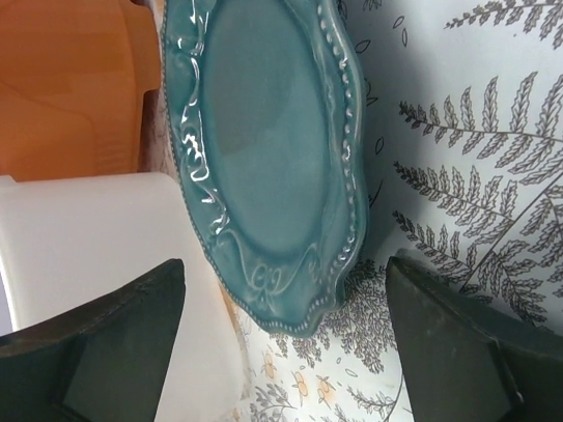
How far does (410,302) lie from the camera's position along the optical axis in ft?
0.390

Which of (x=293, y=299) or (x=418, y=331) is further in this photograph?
(x=293, y=299)

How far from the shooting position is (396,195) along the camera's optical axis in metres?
0.142

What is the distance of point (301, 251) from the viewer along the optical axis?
19.1cm

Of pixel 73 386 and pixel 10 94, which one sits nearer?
pixel 73 386

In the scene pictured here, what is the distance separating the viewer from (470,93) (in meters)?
0.110

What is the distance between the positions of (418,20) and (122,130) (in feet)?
1.106

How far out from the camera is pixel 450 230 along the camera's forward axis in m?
0.125

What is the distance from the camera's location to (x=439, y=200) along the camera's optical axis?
0.415 ft

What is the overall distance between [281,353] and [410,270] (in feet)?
0.517

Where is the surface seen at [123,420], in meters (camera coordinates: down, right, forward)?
(0.049, -0.037, 0.095)

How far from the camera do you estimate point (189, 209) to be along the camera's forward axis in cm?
28.3

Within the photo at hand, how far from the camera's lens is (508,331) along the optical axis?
0.080m

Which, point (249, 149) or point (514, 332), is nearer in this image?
point (514, 332)

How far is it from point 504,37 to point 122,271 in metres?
0.278

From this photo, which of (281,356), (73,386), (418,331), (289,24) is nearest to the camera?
(73,386)

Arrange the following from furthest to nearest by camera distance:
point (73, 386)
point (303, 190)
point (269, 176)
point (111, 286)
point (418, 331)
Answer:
point (111, 286), point (269, 176), point (303, 190), point (418, 331), point (73, 386)

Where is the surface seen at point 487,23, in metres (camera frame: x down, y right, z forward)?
(-0.047, 0.052, 0.101)

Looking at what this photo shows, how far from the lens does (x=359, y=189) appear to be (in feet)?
0.403

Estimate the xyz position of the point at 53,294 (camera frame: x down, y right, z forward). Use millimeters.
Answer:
(55, -149, 267)

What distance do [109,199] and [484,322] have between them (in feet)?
0.994

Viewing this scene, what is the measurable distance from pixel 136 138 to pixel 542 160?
39.5 centimetres

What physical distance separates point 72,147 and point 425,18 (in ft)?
1.148
